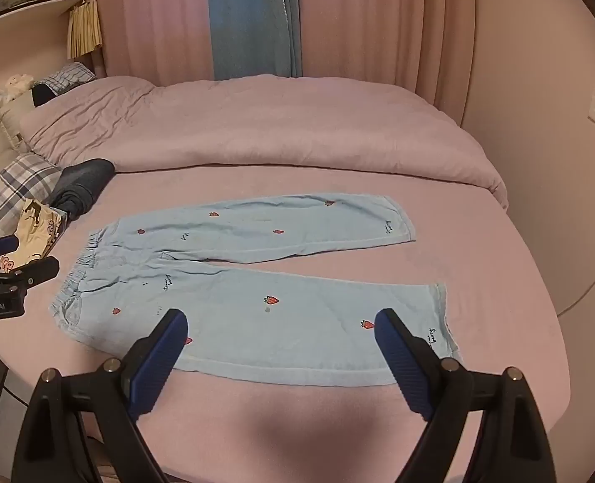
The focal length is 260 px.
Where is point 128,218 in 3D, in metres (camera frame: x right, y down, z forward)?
(-0.373, -0.053, 0.476)

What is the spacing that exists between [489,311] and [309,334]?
30.3 centimetres

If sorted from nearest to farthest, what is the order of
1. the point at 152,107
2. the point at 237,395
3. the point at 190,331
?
the point at 237,395 → the point at 190,331 → the point at 152,107

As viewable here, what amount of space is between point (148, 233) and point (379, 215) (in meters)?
0.460

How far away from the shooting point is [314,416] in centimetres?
24.4

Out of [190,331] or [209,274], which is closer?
[190,331]

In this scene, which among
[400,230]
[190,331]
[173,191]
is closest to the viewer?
[190,331]

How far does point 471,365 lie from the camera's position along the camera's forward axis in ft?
0.866

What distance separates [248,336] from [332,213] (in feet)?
0.931

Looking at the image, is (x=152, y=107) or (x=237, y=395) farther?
(x=152, y=107)

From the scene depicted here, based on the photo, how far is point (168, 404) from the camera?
0.791ft

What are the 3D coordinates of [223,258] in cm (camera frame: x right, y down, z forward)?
(-12.2, 2.9, 40.9)

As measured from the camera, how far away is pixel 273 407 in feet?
0.825

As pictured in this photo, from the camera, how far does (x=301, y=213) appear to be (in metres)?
0.492

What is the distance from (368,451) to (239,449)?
0.145m

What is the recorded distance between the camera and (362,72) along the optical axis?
3.459 feet

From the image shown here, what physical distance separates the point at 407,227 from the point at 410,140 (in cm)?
27.0

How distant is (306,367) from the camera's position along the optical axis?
287 mm

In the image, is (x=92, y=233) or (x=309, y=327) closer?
(x=309, y=327)

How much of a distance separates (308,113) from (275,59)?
0.569 meters

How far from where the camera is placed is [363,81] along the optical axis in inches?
39.71

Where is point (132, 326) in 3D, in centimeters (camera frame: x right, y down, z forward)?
(-24.7, 12.8, 31.1)

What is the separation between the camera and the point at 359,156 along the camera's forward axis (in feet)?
1.917
